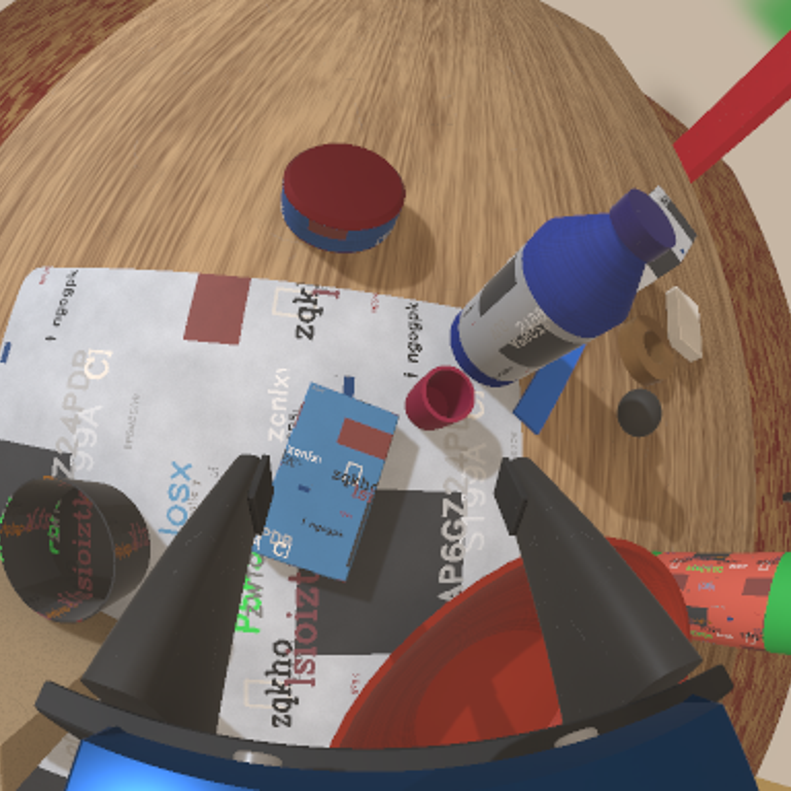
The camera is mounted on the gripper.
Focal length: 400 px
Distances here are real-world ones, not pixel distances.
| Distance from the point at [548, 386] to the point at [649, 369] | 11.3 centimeters |
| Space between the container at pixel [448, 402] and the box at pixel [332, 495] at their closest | 1.0 centimeters |
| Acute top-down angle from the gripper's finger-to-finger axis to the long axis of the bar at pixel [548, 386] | 52° |
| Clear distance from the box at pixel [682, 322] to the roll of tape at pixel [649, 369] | 2.6 centimeters |
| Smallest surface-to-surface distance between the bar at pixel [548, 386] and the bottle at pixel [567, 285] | 0.9 centimeters |
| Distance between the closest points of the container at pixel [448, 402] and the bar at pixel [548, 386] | 4.7 centimeters |
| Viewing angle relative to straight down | 22° |
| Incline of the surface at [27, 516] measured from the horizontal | 90° |
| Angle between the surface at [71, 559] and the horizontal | 0° |
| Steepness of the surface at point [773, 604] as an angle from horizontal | 90° |
